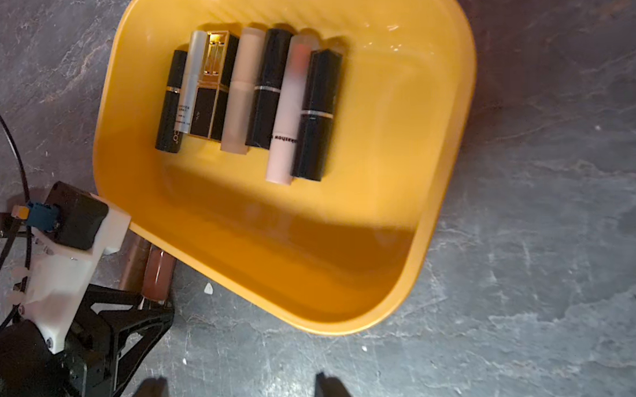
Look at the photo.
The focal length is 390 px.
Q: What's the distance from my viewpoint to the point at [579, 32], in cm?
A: Approximately 21.5 cm
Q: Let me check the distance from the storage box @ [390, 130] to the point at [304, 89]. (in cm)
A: Approximately 5.9 cm
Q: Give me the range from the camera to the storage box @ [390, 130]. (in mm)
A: Approximately 246 mm
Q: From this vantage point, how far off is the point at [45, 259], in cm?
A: Approximately 21.2 cm
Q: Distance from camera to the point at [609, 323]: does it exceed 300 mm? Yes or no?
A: No
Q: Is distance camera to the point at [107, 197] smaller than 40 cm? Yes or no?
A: Yes
